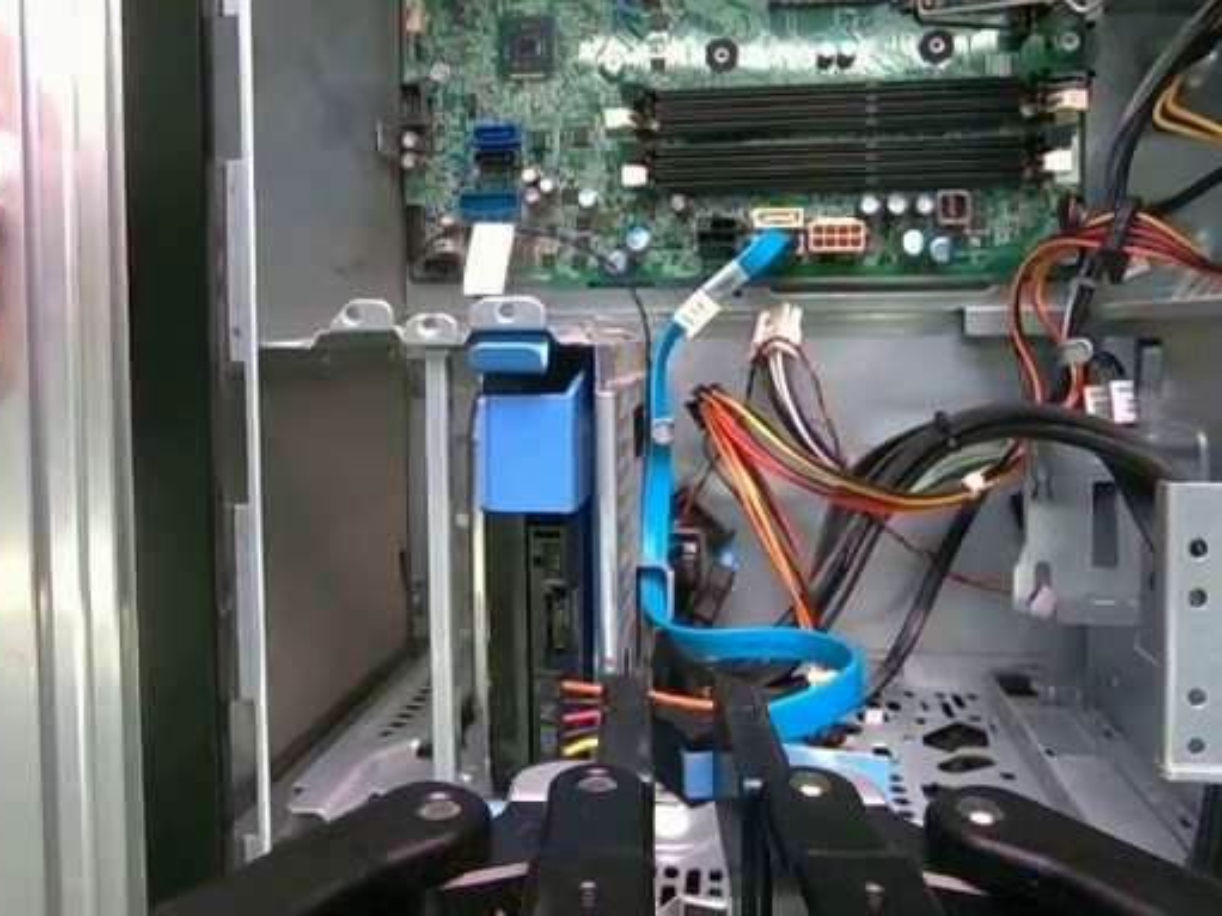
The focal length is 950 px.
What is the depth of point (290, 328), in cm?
27.7
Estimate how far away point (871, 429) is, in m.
0.347
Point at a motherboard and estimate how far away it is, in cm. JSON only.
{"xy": [721, 5], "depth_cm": 33.9}
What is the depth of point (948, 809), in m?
0.105
